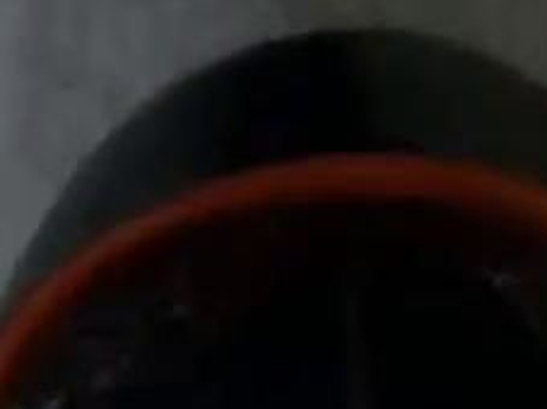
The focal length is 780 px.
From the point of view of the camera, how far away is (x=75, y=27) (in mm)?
175

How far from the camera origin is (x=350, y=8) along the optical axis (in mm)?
170

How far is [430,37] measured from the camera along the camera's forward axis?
0.170m

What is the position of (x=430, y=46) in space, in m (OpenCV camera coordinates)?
(0.035, -0.035, 0.170)

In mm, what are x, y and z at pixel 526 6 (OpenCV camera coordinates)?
(55, -44, 168)

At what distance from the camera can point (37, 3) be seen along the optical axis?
0.174 metres

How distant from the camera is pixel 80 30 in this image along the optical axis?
175 mm

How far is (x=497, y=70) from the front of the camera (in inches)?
6.73

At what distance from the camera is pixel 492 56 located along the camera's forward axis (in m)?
0.170

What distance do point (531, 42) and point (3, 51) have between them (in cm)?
12.0

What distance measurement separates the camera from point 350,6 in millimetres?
170

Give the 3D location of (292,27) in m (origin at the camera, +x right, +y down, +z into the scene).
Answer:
(0.004, -0.040, 0.172)

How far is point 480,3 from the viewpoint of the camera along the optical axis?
0.168m
